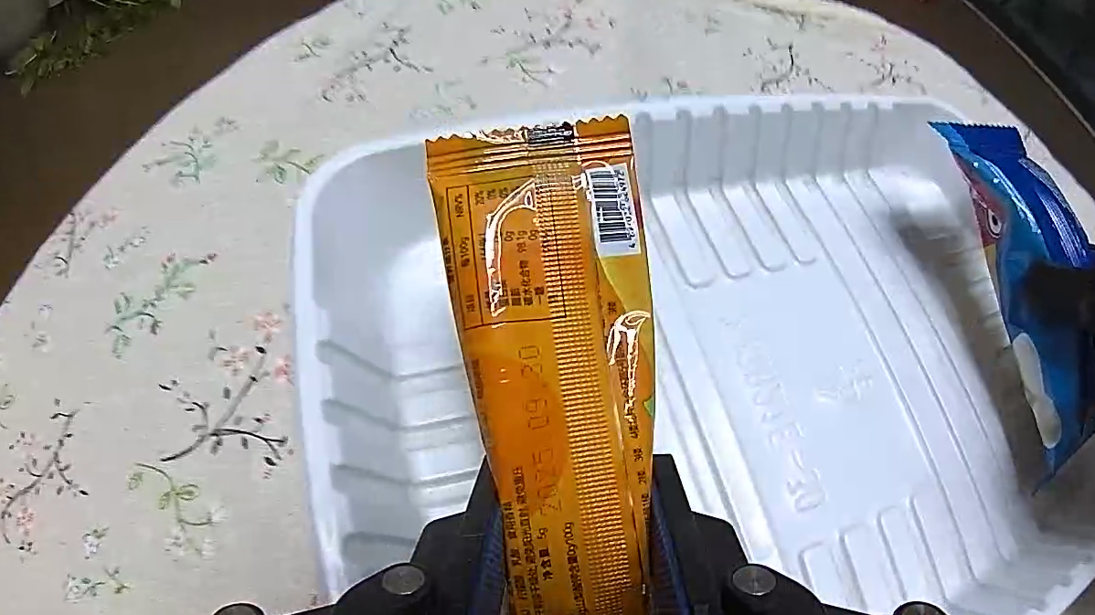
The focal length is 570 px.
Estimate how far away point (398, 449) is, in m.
0.137
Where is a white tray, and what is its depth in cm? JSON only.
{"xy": [840, 401], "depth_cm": 15.7}
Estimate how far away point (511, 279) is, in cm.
9.9
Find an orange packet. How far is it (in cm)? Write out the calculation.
Pixel: (540, 228)
Endpoints: (479, 421), (652, 399)
Size in pixels = sqrt((652 - 479)^2 + (421 - 399)^2) = 174 px
Physical size: about 3.1 cm
Depth = focal length * physical size / size in pixels = 570 * 3.1 / 174 = 10.2 cm
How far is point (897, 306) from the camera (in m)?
0.179
